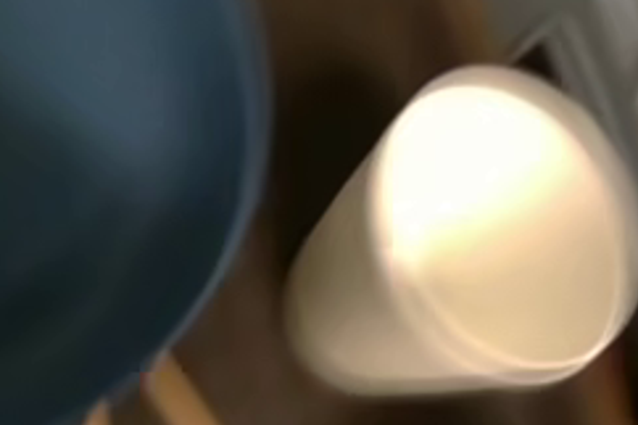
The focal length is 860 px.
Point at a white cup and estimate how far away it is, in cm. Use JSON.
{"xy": [394, 310], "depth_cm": 19.8}
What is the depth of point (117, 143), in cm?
24.9
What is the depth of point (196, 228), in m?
0.22
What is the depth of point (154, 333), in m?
0.20
